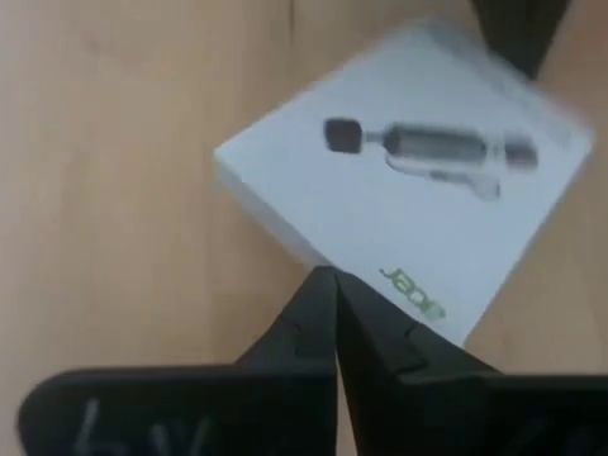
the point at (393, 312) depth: 8 centimetres
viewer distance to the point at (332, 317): 8 centimetres
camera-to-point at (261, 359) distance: 6 centimetres
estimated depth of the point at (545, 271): 16 centimetres
